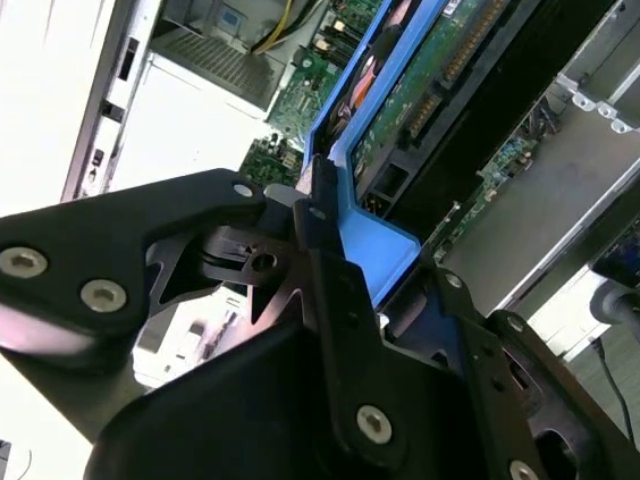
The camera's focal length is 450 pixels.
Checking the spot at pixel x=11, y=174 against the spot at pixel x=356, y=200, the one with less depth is the spot at pixel x=356, y=200.
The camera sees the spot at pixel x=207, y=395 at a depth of 0.063 m.
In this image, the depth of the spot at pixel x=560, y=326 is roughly 0.594 m.
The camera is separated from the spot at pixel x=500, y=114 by 0.125 m.
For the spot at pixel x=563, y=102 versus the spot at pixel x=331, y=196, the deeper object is the spot at pixel x=563, y=102.
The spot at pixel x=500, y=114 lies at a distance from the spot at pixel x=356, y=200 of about 0.048 m.
